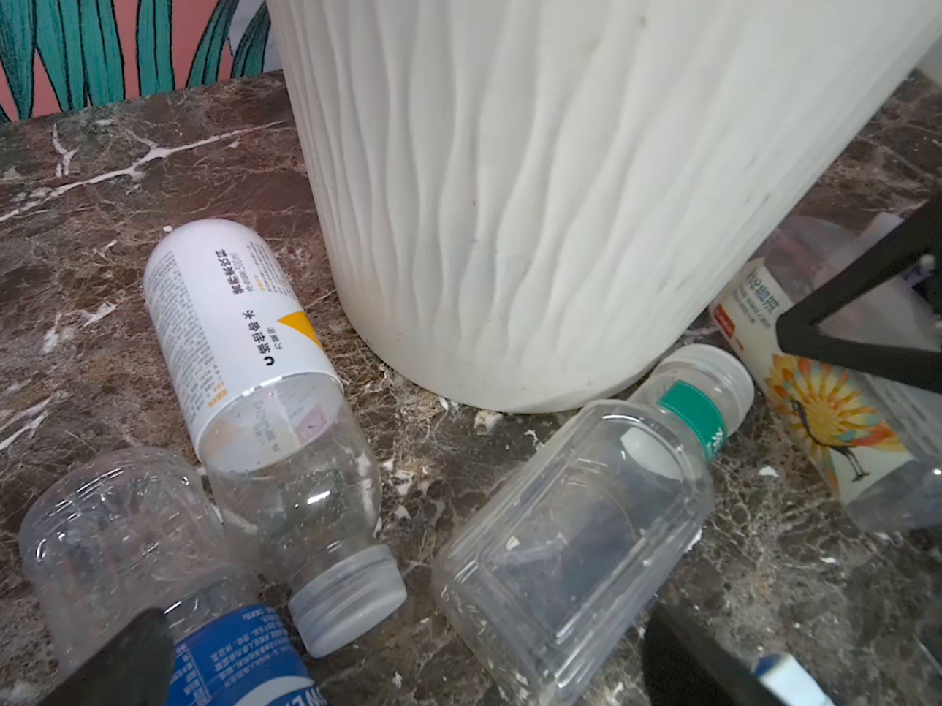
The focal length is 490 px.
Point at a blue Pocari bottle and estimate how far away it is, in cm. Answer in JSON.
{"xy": [122, 541], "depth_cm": 16.5}
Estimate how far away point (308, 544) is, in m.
0.180
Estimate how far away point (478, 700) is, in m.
0.191
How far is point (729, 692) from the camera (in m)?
0.071
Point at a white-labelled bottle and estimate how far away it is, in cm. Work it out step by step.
Location: (283, 449)
Edge pixels: (203, 463), (343, 398)
Size in pixels = √((343 − 203)² + (463 − 398)²) = 154 px
Physical size ≈ 5.9 cm
Depth = focal length × physical size / size in pixels = 490 × 5.9 / 154 = 18.8 cm
